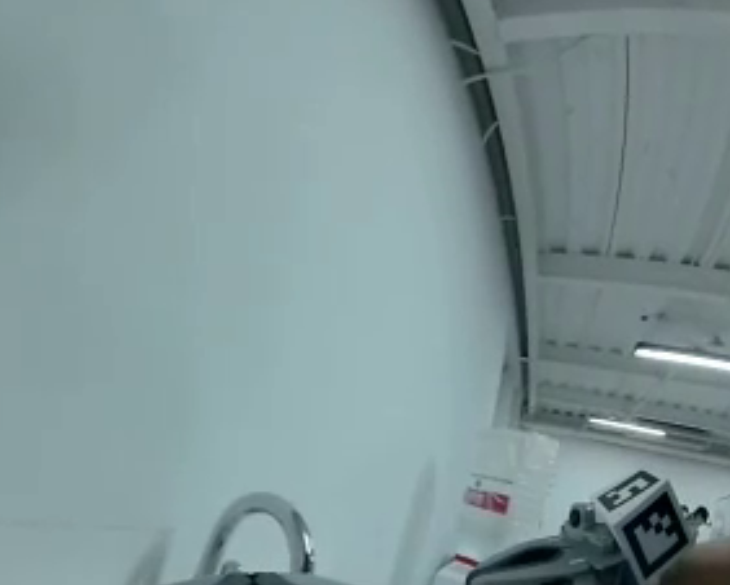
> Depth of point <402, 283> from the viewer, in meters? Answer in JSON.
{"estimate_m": 1.085}
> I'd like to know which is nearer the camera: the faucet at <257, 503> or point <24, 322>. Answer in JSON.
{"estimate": "point <24, 322>"}
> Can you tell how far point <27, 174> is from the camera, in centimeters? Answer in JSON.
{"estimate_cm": 27.3}
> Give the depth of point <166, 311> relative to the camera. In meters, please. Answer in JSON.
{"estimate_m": 0.411}
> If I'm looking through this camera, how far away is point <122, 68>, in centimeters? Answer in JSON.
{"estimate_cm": 36.7}
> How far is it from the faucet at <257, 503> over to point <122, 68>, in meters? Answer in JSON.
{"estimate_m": 0.501}
